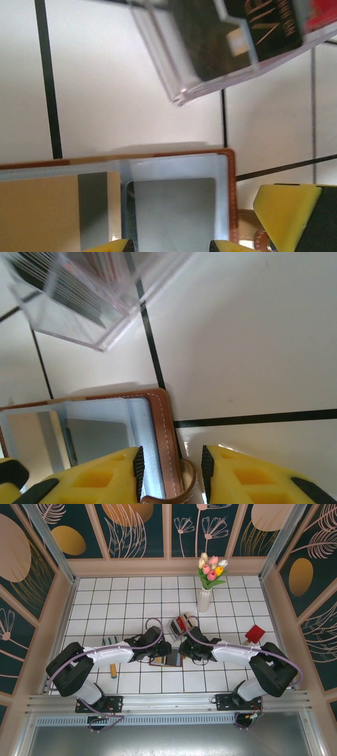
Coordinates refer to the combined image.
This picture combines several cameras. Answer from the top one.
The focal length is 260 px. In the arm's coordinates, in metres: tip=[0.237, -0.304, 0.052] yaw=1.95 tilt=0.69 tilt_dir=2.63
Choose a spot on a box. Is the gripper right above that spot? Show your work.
Box: at (176, 71)
Where the gripper would land: (131, 225)
Gap right in the picture ~ 0.031 m
Gap up in the picture ~ 0.079 m
Picture right, in the arm's axes = (cos(yaw), sin(yaw)) = (cos(1.95), sin(1.95)) = (-0.370, 0.929)
Picture up, in the arm's axes = (-sin(yaw), cos(yaw)) = (-0.929, -0.370)
Move = gap right * picture right + gap up * picture up = 0.031 * (-0.370, 0.929) + 0.079 * (-0.929, -0.370) = (-0.085, 0.000) m
New position = tip + move = (0.237, -0.304) + (-0.085, 0.000) = (0.152, -0.304) m
Length of the move = sqrt((-0.085)**2 + 0.000**2) = 0.085 m
Lined up (within 0.02 m)? 0.085 >= 0.02, so no
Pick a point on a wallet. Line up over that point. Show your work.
Wallet: at (229, 195)
Where the gripper would land: (131, 225)
Gap right in the picture ~ 0.065 m
Gap up in the picture ~ 0.007 m
Picture right, in the arm's axes = (cos(yaw), sin(yaw)) = (cos(1.95), sin(1.95)) = (-0.370, 0.929)
Picture up, in the arm's axes = (-sin(yaw), cos(yaw)) = (-0.929, -0.370)
Move = gap right * picture right + gap up * picture up = 0.065 * (-0.370, 0.929) + 0.007 * (-0.929, -0.370) = (-0.031, 0.058) m
New position = tip + move = (0.237, -0.304) + (-0.031, 0.058) = (0.206, -0.246) m
Length of the move = sqrt((-0.031)**2 + 0.058**2) = 0.066 m
Already lined up (within 0.02 m)? 0.066 >= 0.02, so no
